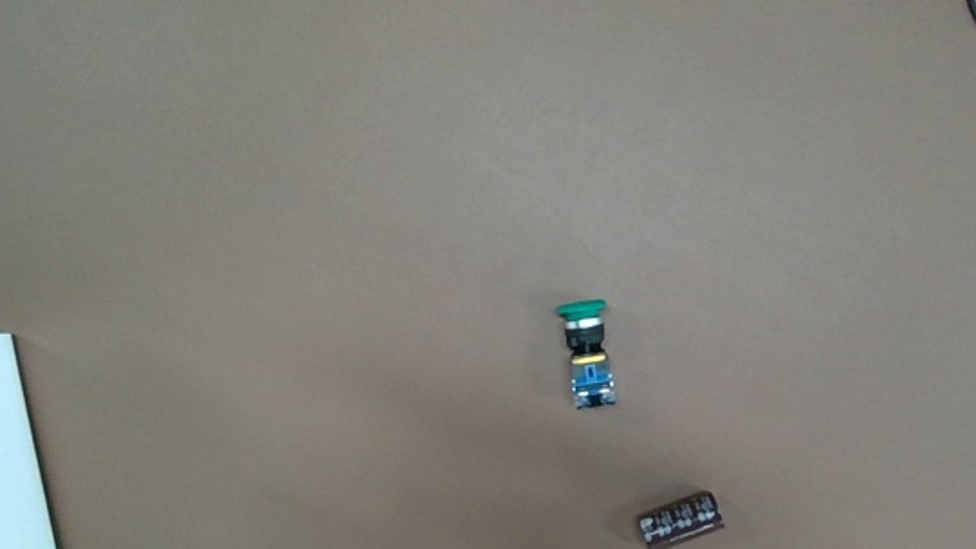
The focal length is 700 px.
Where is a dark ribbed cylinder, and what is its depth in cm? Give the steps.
Pixel: (679, 524)
Edge pixels: (640, 535), (718, 506)
Apparent span = √((718 - 640)² + (535 - 506)²) = 83 px
True span ≈ 6.3 cm
Depth = focal length · true span / apparent span = 700 · 6.3 / 83 = 53.1 cm
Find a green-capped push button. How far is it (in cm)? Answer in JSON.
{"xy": [585, 345], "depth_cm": 51.4}
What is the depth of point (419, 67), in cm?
52.4
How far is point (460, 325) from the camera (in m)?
0.55
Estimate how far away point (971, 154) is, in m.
0.51
